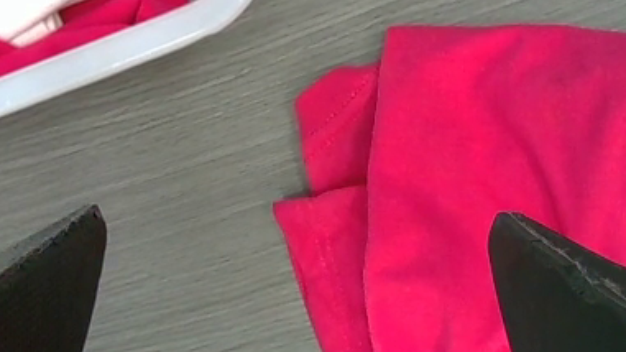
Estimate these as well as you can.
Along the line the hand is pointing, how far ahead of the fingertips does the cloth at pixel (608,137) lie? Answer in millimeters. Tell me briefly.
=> 82 mm ahead.
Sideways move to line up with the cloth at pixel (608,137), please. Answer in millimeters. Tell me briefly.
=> 120 mm to the right, approximately.
